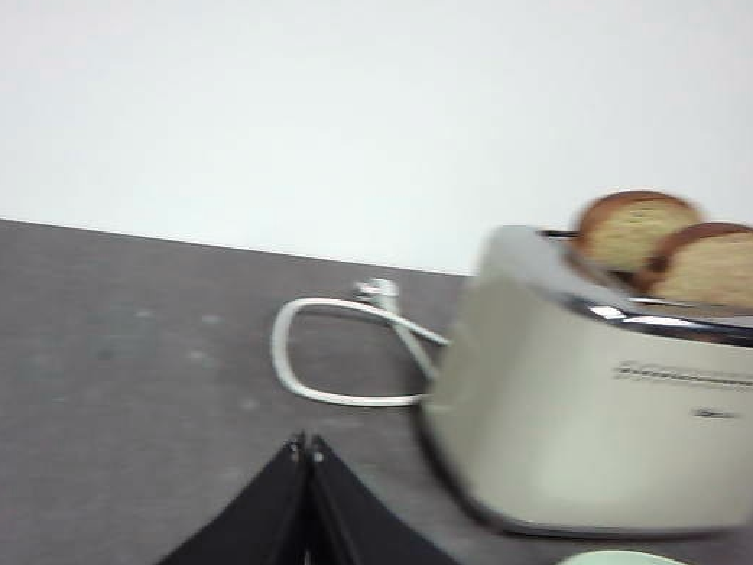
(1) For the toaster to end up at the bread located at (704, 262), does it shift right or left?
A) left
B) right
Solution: B
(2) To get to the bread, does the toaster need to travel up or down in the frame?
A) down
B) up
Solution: B
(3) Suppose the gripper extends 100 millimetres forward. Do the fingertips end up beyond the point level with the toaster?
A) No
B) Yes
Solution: A
